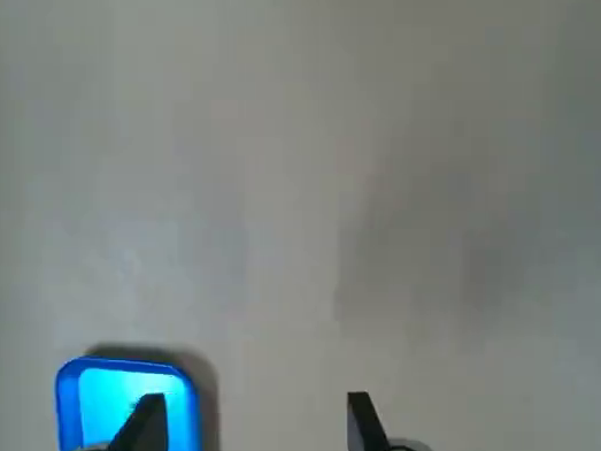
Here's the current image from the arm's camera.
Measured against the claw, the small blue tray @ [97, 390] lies left.
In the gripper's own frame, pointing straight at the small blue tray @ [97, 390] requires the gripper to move down.
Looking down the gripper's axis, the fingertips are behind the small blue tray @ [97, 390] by 10.3 centimetres.
